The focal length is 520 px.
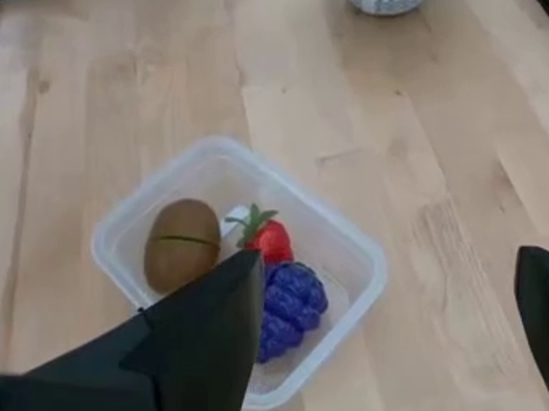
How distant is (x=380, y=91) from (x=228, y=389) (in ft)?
1.291

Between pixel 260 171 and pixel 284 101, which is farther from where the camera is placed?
pixel 284 101

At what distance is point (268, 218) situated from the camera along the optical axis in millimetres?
369

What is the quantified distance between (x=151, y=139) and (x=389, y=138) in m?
0.203

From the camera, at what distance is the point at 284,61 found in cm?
48.0

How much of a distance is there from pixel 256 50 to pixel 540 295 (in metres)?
0.441

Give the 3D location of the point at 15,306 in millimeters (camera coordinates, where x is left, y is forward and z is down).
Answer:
(182, 395, 71)

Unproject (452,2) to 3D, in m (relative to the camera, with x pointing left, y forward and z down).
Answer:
(-0.177, 0.489, -0.202)

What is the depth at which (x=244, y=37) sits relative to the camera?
19.90 inches

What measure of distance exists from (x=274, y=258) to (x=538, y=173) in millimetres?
212

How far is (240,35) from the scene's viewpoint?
1.665 ft

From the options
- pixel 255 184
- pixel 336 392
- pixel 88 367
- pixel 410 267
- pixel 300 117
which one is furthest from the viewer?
pixel 300 117

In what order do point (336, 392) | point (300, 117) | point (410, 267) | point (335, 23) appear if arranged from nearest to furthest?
1. point (336, 392)
2. point (410, 267)
3. point (300, 117)
4. point (335, 23)

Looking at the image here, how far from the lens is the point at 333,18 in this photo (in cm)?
50.2

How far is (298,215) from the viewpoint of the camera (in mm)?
370

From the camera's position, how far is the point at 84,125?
0.477m

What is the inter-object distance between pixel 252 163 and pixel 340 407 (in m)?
0.174

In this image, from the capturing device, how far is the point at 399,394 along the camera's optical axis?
1.044ft

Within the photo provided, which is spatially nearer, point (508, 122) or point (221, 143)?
point (221, 143)

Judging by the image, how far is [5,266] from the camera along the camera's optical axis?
16.30 inches

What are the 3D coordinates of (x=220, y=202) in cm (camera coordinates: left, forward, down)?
(4.0, 40.6, -0.3)

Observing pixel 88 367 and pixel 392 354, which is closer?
pixel 88 367

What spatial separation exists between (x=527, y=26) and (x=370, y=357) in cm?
34.4
